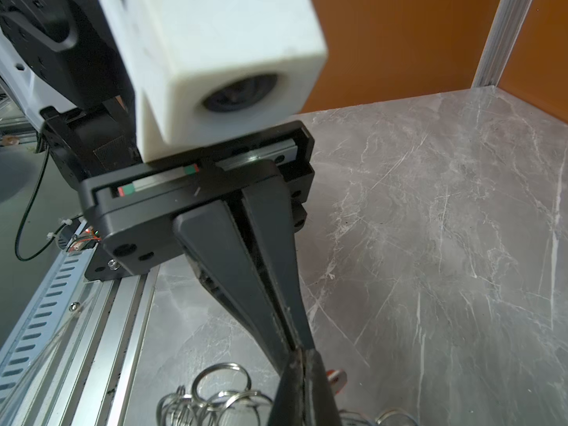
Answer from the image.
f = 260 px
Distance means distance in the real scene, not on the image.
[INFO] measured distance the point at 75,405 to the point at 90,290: 11.5cm.
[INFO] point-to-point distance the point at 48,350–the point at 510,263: 48.3cm.
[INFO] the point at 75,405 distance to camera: 24.0cm.
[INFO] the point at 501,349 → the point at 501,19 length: 68.6cm.
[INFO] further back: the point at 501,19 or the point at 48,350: The point at 501,19.
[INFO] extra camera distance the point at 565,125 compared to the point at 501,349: 22.9cm.
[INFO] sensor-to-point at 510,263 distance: 27.3cm.
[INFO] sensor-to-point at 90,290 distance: 32.0cm.
